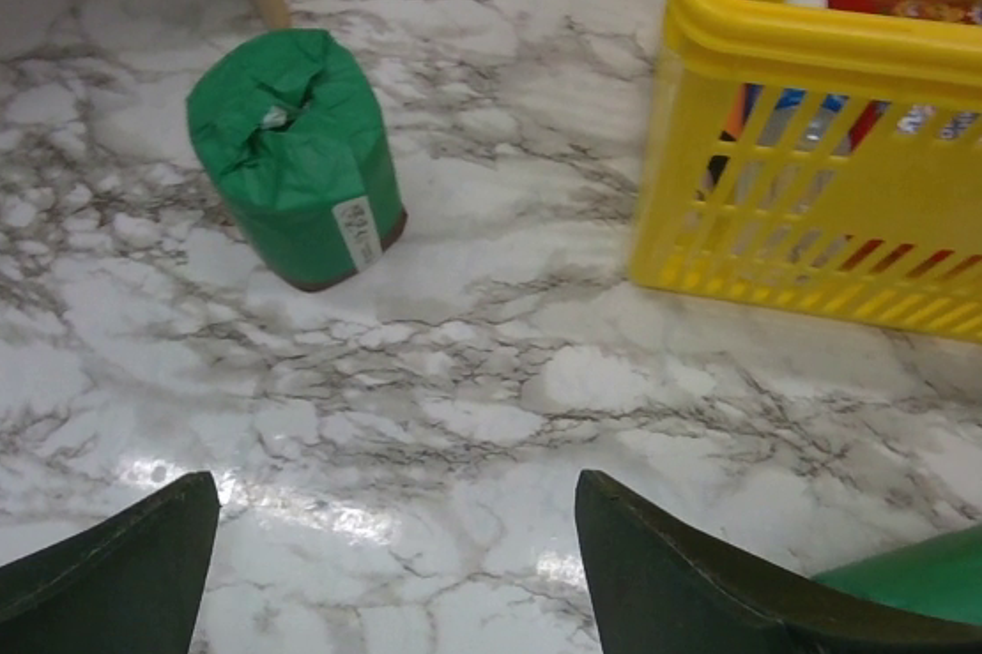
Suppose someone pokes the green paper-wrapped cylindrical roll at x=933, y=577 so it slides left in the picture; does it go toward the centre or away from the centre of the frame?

Toward the centre

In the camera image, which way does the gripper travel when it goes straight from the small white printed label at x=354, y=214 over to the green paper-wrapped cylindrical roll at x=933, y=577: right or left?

Right

